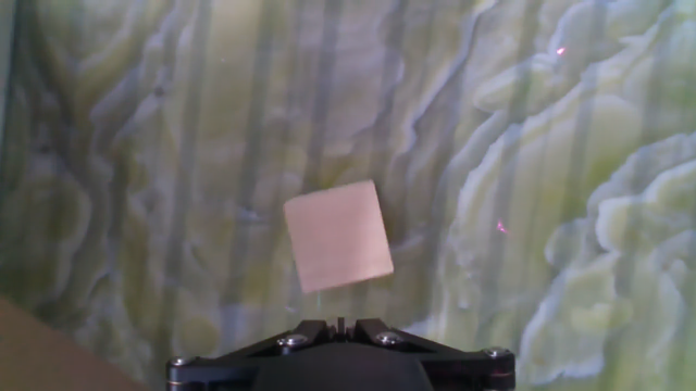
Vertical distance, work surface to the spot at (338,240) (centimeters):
5.1
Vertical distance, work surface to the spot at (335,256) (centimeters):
5.0
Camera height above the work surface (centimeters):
30.6
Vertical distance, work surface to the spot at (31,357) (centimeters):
8.0
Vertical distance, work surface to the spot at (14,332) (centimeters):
8.2
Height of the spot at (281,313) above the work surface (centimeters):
0.0
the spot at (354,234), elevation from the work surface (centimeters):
5.1
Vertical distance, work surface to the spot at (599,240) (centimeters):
0.0
